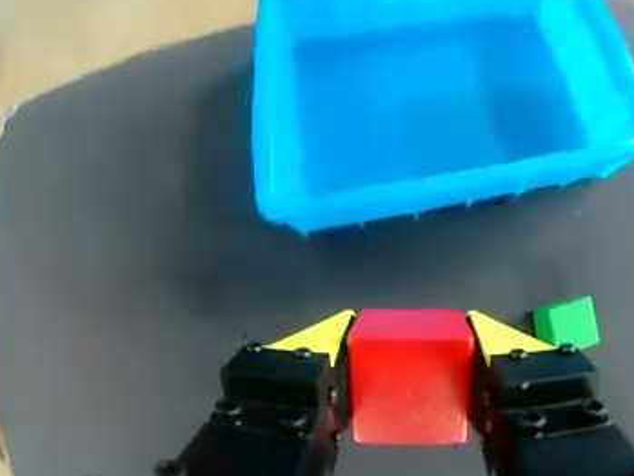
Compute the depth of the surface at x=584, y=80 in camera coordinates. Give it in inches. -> 8.0 inches or so.
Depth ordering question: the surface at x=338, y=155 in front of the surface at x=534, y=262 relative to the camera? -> no
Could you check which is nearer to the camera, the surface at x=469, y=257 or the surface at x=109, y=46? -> The surface at x=469, y=257 is the nearer one.
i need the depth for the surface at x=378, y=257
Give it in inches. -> I'd estimate 9.4 inches.
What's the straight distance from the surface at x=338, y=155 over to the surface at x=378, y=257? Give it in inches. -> Roughly 2.9 inches.
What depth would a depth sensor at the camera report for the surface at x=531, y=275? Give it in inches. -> Estimated at 8.4 inches.
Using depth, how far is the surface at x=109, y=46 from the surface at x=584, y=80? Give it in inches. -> Around 67.9 inches, point to point.
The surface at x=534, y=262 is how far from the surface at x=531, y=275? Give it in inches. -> The distance is about 0.3 inches.
